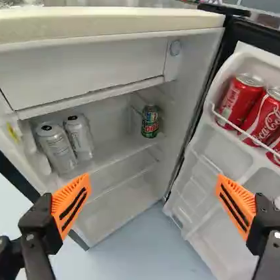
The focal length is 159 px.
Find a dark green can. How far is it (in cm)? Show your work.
Position in the image: (150, 120)
Edge pixels: (150, 105), (150, 138)
Apparent size = 138 - 105 = 33 px
Physical size ≈ 11.9 cm
Distance from the camera = focal length · physical size / apparent size = 159 · 11.9 / 33 = 57.3 cm
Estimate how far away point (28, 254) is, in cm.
9.3
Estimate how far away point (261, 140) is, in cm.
29.8
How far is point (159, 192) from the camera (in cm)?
81.9
